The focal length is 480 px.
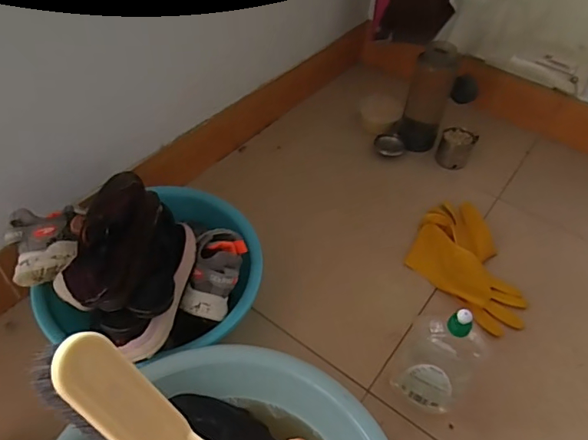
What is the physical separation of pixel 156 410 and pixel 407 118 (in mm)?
1172

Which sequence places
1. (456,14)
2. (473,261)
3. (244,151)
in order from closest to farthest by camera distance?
(473,261)
(244,151)
(456,14)

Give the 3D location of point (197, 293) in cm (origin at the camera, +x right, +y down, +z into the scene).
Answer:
(-14.6, 11.3, 72.6)

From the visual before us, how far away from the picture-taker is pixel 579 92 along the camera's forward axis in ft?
4.340

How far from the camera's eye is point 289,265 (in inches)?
42.14

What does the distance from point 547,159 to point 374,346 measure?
73.7cm

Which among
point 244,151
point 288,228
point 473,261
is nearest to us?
point 473,261

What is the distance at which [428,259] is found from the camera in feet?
3.323

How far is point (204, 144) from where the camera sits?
3.702 ft

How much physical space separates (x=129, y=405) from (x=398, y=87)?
1.310 metres

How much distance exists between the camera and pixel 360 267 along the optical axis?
1026 millimetres

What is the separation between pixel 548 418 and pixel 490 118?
0.972 metres

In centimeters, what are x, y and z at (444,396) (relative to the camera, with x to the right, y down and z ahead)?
(23.3, 27.5, 74.3)

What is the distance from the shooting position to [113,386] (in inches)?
9.64

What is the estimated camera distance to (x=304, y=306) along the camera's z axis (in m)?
0.995

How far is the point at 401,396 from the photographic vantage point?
80.9 cm

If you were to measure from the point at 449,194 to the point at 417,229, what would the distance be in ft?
0.651

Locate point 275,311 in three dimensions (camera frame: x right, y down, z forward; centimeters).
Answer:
(-3.9, 19.0, 99.3)

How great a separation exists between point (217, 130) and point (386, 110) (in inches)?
19.56

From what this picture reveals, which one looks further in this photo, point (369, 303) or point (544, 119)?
point (544, 119)

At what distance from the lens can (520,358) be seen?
2.924 ft

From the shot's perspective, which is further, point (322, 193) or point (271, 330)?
point (322, 193)

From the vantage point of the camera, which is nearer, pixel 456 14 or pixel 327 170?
pixel 327 170
